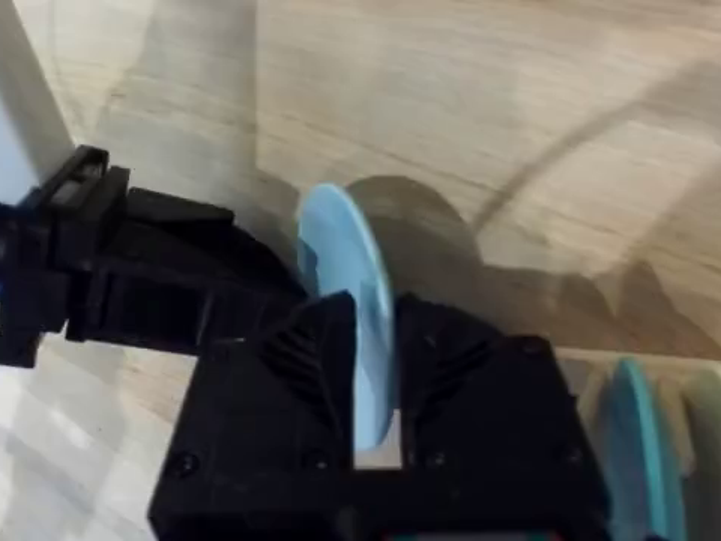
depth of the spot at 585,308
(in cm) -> 22.6 centimetres
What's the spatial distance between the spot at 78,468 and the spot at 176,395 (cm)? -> 12.9 centimetres
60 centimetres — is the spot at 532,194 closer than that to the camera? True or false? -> true
